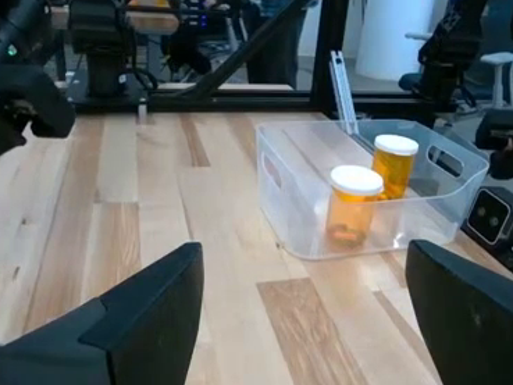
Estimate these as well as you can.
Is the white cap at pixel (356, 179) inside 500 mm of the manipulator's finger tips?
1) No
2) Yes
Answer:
2
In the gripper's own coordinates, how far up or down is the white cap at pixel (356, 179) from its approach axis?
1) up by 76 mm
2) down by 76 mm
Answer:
2
